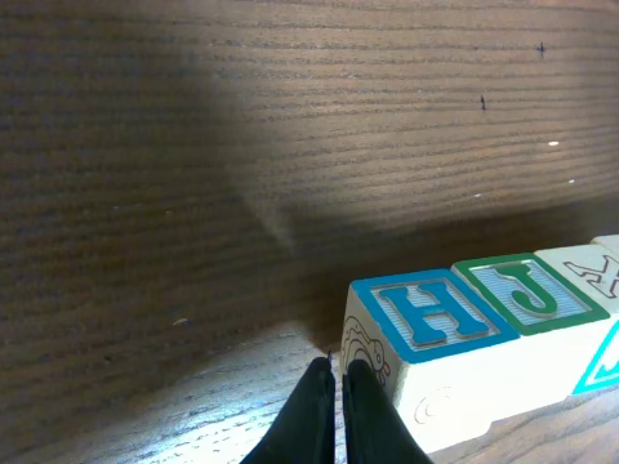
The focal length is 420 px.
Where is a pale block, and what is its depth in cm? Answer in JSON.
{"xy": [433, 329], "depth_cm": 9.2}
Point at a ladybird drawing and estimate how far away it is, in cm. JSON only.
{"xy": [361, 347], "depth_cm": 9.8}
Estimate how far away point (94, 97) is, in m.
0.09
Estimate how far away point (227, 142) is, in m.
0.11
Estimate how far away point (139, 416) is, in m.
0.10
